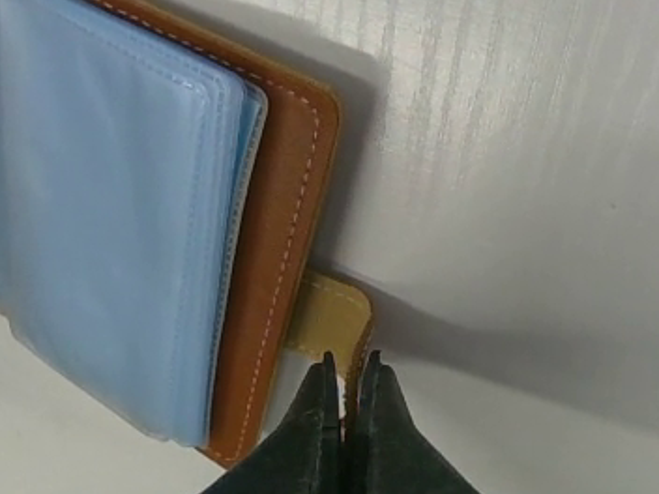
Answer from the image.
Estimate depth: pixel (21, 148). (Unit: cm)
16
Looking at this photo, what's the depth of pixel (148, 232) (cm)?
15
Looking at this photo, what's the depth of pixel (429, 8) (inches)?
5
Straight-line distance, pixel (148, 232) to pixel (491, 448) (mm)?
87
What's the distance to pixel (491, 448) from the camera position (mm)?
160
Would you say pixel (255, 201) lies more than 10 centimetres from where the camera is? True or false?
True
